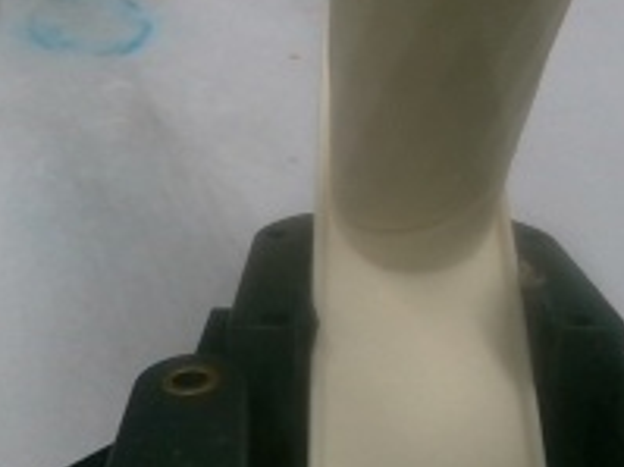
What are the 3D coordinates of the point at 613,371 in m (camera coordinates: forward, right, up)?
(0.077, 0.035, -0.016)

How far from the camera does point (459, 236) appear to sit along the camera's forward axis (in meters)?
0.095

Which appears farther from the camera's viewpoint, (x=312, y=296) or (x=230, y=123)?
(x=230, y=123)

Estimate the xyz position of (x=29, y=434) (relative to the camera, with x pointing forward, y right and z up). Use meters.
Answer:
(0.185, -0.076, -0.054)

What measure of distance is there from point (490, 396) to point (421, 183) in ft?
0.091

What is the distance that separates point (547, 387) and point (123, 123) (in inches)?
8.31

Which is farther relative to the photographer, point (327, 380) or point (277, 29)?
point (277, 29)

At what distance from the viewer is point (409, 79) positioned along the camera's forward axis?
0.074 meters

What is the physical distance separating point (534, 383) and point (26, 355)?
16.0 centimetres

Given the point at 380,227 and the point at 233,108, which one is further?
the point at 233,108

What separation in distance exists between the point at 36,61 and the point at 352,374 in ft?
0.773

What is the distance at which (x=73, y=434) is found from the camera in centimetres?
18.7

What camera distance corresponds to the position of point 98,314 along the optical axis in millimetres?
209

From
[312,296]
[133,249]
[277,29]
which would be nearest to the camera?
[312,296]

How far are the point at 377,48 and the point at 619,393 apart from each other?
46 mm

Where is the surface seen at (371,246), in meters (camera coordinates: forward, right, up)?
(0.095, 0.008, -0.002)

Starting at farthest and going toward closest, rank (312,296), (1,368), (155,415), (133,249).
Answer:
1. (133,249)
2. (1,368)
3. (312,296)
4. (155,415)

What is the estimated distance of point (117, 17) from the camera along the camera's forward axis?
0.295 m

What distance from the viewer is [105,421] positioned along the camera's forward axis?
190 mm

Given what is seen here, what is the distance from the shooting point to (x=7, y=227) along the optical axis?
0.737ft

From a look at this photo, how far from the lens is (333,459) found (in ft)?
0.255

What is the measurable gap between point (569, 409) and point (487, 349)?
0.039 feet

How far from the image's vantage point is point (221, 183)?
0.806 feet
